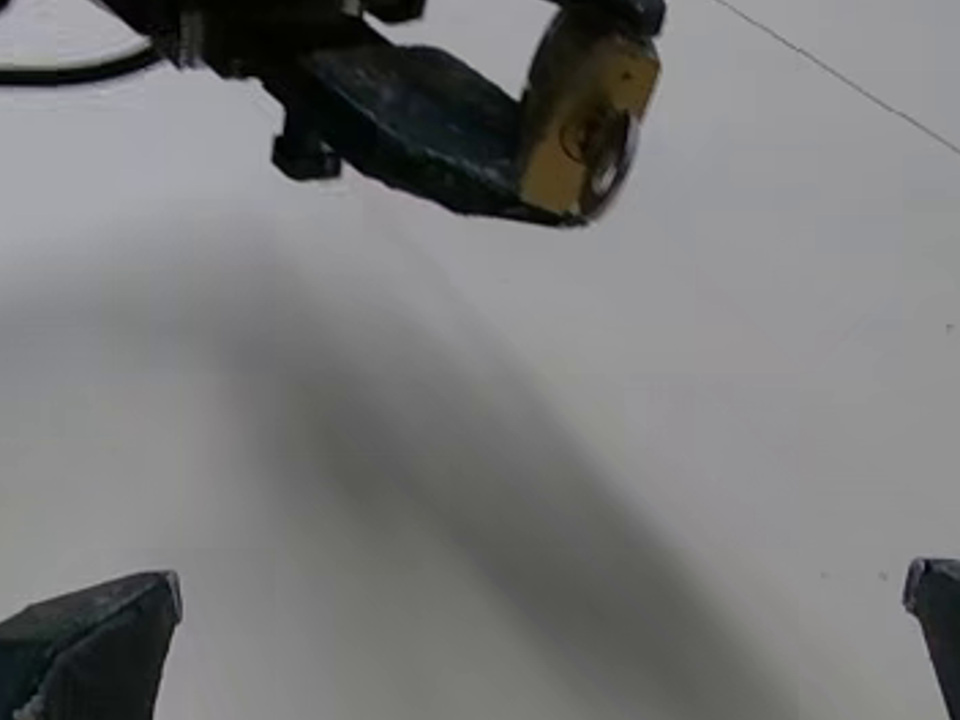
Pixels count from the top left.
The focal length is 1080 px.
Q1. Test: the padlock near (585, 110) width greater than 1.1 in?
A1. no

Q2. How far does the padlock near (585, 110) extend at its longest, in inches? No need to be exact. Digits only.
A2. 1

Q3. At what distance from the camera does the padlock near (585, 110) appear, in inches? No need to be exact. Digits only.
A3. 5

